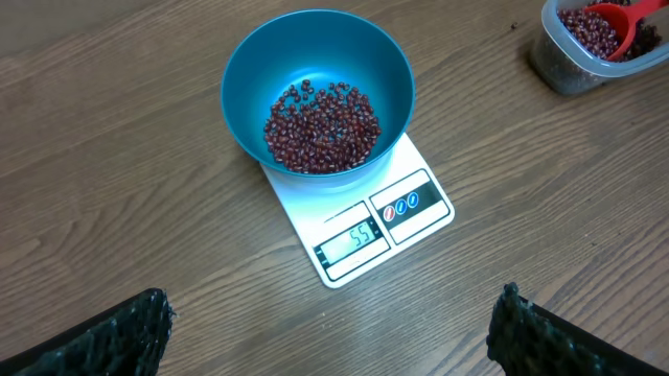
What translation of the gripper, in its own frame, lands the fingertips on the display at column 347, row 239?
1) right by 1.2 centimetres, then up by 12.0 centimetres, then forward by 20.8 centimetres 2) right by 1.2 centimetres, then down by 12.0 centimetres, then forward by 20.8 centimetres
2
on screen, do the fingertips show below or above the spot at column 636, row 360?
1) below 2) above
2
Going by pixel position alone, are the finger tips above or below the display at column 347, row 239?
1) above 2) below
2
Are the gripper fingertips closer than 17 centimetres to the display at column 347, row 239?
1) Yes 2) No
2
